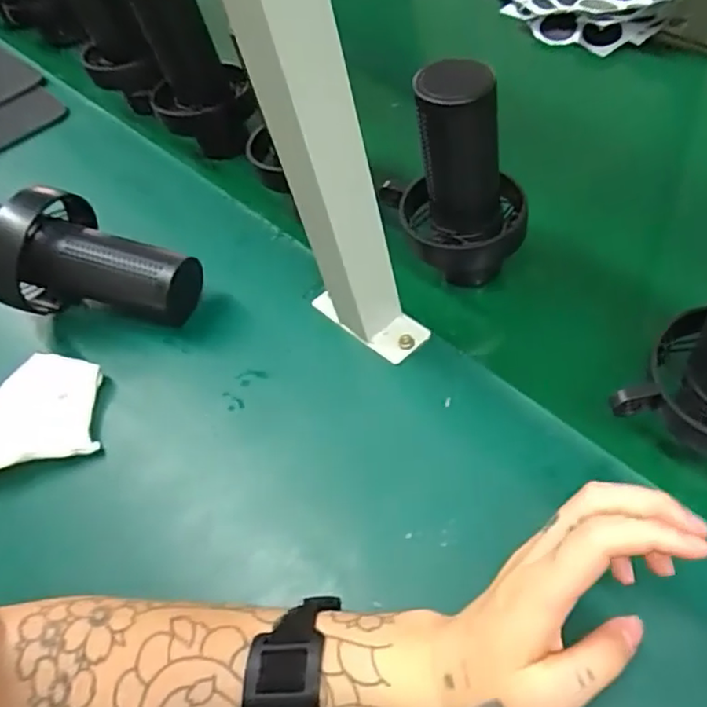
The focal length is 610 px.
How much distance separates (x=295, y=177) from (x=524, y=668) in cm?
29.0

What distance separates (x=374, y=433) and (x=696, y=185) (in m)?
0.653

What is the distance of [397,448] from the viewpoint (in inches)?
17.36

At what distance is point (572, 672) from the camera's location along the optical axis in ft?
0.840

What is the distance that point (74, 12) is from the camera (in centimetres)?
79.2

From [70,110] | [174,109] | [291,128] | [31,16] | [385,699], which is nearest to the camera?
[385,699]

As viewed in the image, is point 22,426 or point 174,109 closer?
point 22,426

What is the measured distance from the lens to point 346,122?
1.263 ft

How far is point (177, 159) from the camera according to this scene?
0.676 meters

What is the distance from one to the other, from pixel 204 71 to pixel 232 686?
52.4 centimetres

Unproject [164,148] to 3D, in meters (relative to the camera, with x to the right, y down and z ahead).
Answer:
(-0.192, -0.219, 0.684)

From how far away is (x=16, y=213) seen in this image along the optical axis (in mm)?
505

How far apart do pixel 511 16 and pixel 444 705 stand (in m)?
0.774

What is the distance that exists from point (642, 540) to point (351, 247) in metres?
0.300

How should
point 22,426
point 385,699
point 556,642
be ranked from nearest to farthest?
point 556,642 → point 385,699 → point 22,426

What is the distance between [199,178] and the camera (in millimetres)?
651

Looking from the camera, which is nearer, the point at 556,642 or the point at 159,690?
the point at 556,642

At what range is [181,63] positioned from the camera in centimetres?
60.1

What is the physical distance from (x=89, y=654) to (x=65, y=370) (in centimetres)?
23.5

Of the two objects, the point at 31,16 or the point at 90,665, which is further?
the point at 31,16

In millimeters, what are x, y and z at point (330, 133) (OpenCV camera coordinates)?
(-12, -147, 407)

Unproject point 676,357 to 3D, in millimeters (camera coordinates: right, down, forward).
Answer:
(213, 2, 372)

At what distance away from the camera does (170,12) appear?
561mm
